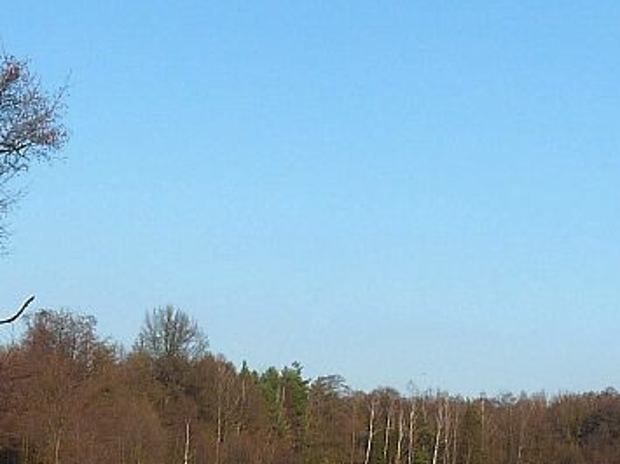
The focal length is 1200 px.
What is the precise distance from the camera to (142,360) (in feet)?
255

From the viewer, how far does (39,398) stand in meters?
46.1

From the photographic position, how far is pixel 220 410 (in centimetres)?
7846

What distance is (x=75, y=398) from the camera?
46.0 m

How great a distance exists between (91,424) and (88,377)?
1227 cm

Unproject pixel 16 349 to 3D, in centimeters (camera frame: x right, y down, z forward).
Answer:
(-1535, 618, 6233)

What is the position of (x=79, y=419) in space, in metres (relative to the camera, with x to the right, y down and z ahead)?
(-8.43, 6.88, 43.50)

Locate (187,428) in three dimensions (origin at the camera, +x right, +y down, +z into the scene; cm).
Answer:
(-735, 1183, 7151)

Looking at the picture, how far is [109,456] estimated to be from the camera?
44.5 metres

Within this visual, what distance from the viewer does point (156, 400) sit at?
241 feet

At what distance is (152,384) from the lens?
244 ft

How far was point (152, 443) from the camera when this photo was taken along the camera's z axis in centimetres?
5426

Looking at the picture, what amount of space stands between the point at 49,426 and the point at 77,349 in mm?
20253

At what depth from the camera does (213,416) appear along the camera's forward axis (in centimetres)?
7894
